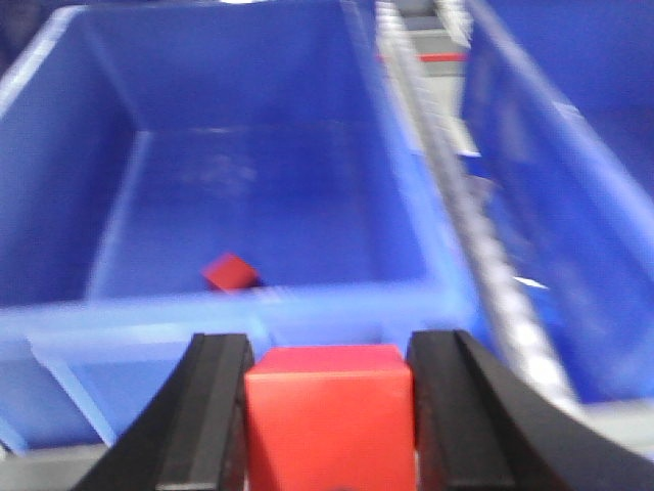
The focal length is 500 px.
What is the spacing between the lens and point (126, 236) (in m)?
0.562

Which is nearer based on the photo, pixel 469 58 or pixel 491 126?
pixel 491 126

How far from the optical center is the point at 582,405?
0.401m

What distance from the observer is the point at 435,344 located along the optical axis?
0.103 metres

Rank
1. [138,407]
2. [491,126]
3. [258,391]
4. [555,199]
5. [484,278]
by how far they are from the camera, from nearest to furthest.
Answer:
[258,391] < [138,407] < [555,199] < [484,278] < [491,126]

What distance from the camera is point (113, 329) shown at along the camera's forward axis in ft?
0.891

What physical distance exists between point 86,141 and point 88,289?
7.34 inches

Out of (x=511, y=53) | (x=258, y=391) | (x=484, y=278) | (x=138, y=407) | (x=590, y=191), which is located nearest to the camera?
(x=258, y=391)

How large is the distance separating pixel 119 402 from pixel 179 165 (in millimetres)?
378

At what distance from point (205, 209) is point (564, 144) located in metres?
0.383

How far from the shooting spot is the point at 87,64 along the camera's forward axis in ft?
1.998

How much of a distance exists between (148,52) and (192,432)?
0.648 m

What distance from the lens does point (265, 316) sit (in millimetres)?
274

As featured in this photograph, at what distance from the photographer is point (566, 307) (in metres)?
0.450

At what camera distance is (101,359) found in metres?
0.307

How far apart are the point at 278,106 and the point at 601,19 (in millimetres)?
435

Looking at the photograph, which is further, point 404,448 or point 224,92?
point 224,92

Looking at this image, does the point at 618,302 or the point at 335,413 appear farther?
the point at 618,302

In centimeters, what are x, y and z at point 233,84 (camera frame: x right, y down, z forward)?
(-12.4, -19.2, 67.4)

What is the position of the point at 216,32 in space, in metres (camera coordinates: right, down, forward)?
(-0.137, -0.244, 0.629)

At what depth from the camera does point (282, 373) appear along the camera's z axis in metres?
0.097

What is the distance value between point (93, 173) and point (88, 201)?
0.039 meters

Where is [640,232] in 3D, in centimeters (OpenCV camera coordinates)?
(21.2, 0.2, 34.5)
